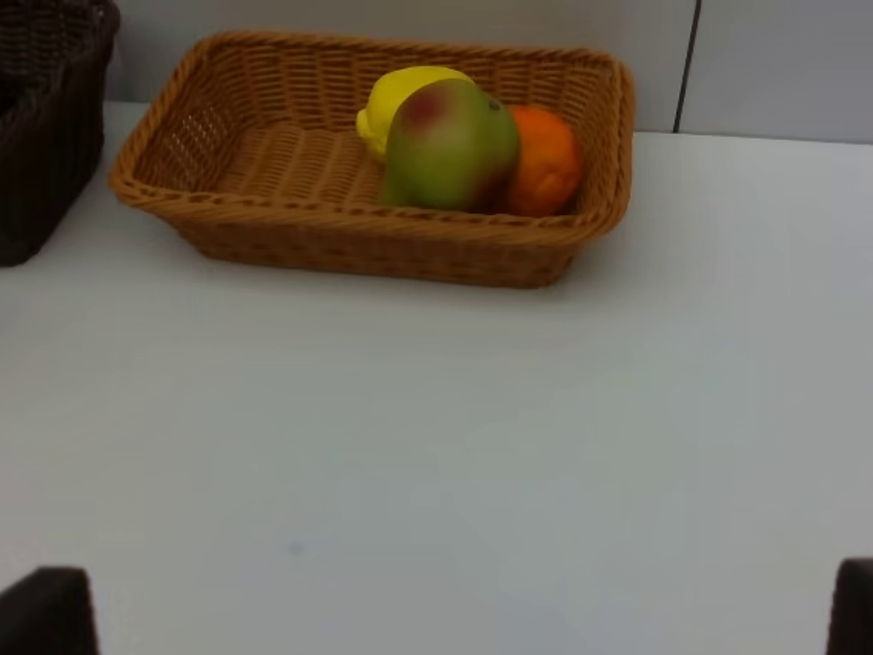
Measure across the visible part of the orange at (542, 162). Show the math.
Actual size ≈ 4.2 cm
Edge pixels: (519, 160), (584, 166)
Size in the image = √((584 − 519)² + (166 − 160)²) = 65 px
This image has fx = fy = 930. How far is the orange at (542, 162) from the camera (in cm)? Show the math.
Depth = focal length × actual size ÷ size in the image = 930 × 4.2 ÷ 65 = 60.1 cm
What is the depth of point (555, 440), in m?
0.49
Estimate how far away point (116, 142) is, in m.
0.69
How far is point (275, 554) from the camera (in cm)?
44.7
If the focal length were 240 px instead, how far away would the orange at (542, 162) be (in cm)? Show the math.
Depth = focal length × actual size ÷ size in the image = 240 × 4.2 ÷ 65 = 15.5 cm
